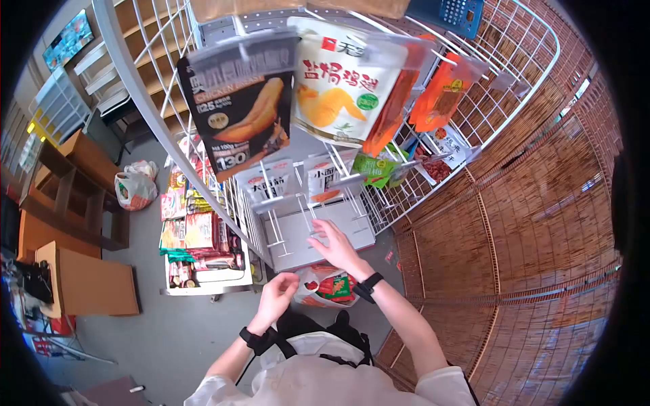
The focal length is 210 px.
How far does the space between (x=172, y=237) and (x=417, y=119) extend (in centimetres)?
87.1

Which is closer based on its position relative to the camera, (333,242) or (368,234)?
(333,242)

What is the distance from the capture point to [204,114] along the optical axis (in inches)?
8.71

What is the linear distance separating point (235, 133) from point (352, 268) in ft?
1.17

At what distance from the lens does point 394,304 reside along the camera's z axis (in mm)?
365

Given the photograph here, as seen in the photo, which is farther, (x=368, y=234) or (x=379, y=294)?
(x=368, y=234)

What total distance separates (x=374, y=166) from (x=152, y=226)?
2.17m

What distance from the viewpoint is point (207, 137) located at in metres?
0.26

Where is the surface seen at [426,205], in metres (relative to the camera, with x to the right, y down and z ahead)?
(0.679, 0.015, 1.100)

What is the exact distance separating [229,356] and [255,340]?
73 millimetres

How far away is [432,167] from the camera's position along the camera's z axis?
2.200ft

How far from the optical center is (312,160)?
17.24 inches

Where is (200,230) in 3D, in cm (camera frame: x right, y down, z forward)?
(-38.6, 9.4, 64.7)

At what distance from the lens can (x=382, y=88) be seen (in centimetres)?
25.9

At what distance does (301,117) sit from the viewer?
0.37 m

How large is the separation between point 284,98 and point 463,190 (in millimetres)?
924

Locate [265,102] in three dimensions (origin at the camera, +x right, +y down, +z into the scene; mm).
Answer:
(-64, -140, 259)

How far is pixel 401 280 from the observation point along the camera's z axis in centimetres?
144.5

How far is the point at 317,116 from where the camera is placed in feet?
1.19

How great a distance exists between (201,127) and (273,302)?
0.36 meters

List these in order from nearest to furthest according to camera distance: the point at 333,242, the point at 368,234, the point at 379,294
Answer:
1. the point at 379,294
2. the point at 333,242
3. the point at 368,234

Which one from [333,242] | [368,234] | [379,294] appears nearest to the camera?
[379,294]
